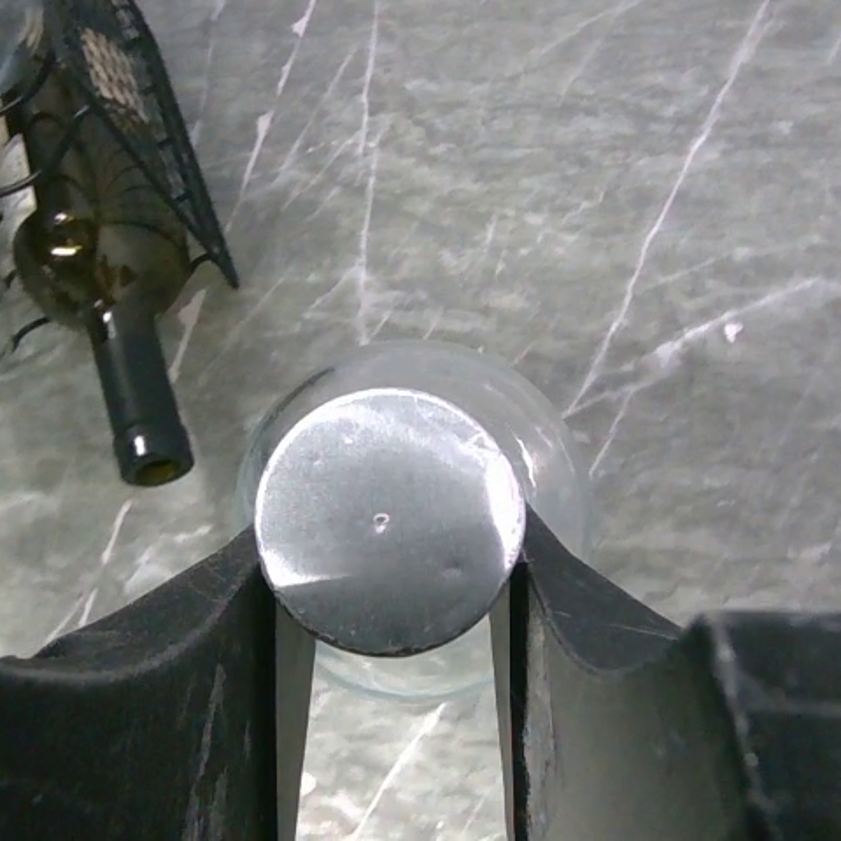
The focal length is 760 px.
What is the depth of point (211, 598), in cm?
9.1
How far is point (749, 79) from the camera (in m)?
0.396
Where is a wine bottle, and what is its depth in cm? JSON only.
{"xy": [102, 237], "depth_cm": 32.2}
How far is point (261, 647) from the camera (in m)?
0.095
